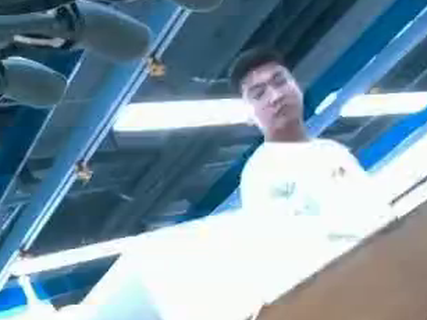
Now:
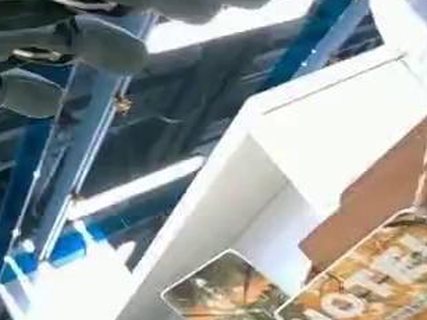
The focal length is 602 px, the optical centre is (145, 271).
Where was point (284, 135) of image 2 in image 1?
[167, 280]
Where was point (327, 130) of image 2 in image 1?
[210, 277]
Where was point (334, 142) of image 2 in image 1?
[215, 290]
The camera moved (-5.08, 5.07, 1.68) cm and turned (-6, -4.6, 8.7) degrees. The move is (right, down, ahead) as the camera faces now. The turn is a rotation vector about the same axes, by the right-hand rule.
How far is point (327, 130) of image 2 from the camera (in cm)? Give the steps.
Match in image 1: (210, 277)
Lens distortion: small
Corrected for the turn = (210, 277) rotated by (6, 4.6, -8.7) degrees = (255, 200)
Parallax in x = 255 − 327 = -72 px
Pixels from centre = 255 − 145 = 110 px
Depth = (focal length × move right − pixels from centre × move ahead) / parallax = (602 × (-5.08) − 110 × 1.68) / (-72) = (-3058.16 − 184.8) / (-72) = -3242.96 / (-72) = 45.0 cm
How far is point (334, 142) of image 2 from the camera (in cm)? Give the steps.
Match in image 1: (215, 290)
Lens distortion: small
Corrected for the turn = (215, 290) rotated by (6, 4.6, -8.7) degrees = (262, 212)
Parallax in x = 262 − 334 = -72 px
Pixels from centre = 262 − 145 = 117 px
Depth = (focal length × move right − pixels from centre × move ahead) / parallax = (602 × (-5.08) − 117 × 1.68) / (-72) = (-3058.16 − 196.56) / (-72) = -3254.72 / (-72) = 45.2 cm
